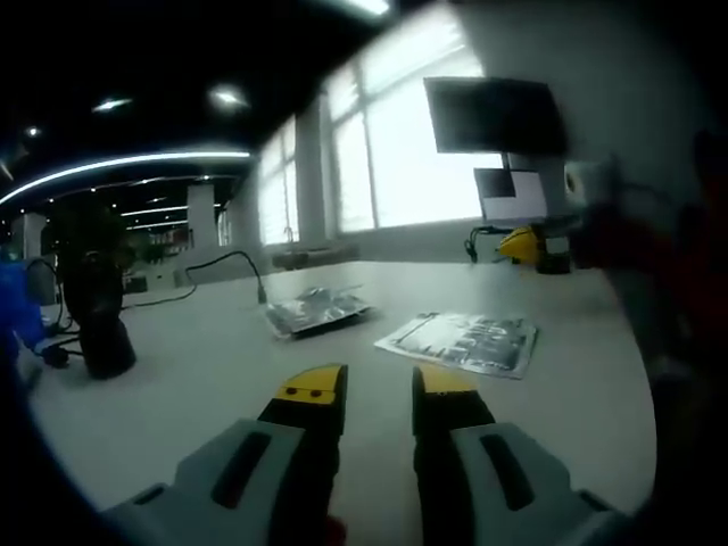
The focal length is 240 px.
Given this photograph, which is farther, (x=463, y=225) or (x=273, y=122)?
(x=273, y=122)

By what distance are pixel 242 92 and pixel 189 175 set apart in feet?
7.36

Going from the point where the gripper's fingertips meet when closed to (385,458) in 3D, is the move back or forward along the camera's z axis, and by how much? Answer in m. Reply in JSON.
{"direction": "back", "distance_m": 0.023}

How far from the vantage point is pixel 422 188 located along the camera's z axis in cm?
161.1

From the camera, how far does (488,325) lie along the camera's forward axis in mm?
269

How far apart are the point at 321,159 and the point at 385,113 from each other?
89.9 cm

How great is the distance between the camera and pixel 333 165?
2311mm

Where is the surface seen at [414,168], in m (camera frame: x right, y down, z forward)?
(0.312, -0.697, 1.623)

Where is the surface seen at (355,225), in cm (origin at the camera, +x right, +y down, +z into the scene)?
(-15.0, -37.2, 223.6)

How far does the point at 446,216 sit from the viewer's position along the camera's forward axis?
1516 millimetres

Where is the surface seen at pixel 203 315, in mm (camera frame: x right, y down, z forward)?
(-398, 118, 458)

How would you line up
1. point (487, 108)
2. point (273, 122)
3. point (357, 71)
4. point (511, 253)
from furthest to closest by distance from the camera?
point (273, 122) → point (357, 71) → point (487, 108) → point (511, 253)

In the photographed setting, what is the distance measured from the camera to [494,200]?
0.86 meters

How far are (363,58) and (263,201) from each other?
301.4 centimetres

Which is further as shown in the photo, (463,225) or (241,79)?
(241,79)

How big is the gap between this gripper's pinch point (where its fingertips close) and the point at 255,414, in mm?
108

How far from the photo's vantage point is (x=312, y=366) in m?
0.22

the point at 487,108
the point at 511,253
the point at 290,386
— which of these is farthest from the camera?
the point at 487,108

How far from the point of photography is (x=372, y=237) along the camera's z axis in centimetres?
203.6

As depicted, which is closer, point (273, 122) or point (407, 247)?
point (407, 247)

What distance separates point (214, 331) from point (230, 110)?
3.36m

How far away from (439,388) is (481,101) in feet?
3.51

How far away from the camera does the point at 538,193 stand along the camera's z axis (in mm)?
833

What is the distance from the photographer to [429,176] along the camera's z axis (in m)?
1.55

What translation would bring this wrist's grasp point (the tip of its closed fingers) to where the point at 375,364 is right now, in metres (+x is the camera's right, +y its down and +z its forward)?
(0.007, 0.045, 0.095)

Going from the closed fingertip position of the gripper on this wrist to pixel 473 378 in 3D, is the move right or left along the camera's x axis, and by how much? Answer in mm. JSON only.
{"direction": "right", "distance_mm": 86}

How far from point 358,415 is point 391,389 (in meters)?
0.04
